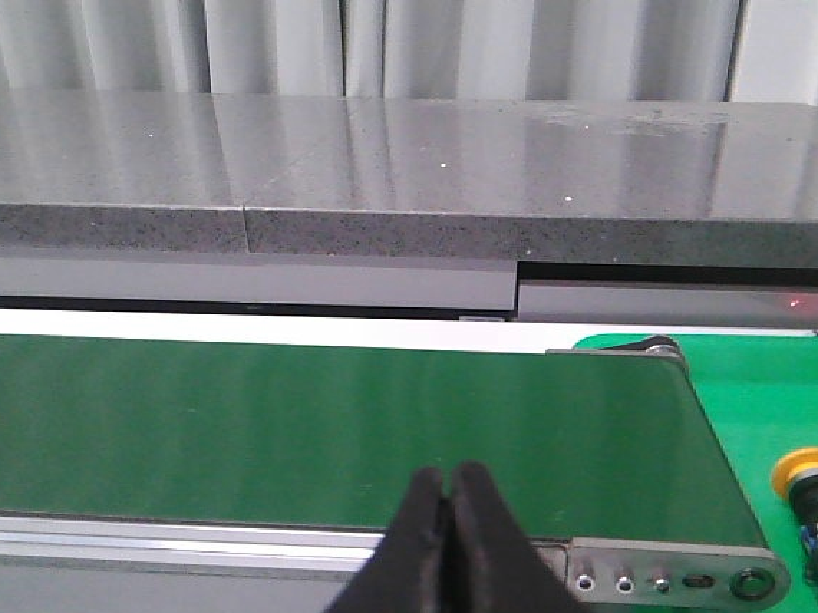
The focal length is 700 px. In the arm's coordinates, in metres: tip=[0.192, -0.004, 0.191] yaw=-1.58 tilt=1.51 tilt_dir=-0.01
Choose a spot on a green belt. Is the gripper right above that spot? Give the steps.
Green belt: pixel (339, 431)
Where the gripper would land: below the picture
Error right in the picture ≈ -0.058 m
Error up in the picture ≈ 0.195 m
Picture right, in the arm's axes = (cos(yaw), sin(yaw)) = (cos(-1.58), sin(-1.58)) = (-0.009, -1.000)
Picture up, in the arm's axes = (-sin(yaw), cos(yaw)) = (1.000, -0.009)
Move = error right · picture right + error up · picture up = -0.058 · (-0.009, -1.000) + 0.195 · (1.000, -0.009) = (0.196, 0.056) m
New position = tip + move = (0.192, -0.004) + (0.196, 0.056) = (0.388, 0.052) m
Length of the move = √(0.196² + 0.056²) = 0.204 m
Lined up (within 0.02 m)? 0.204 ≥ 0.02, so no
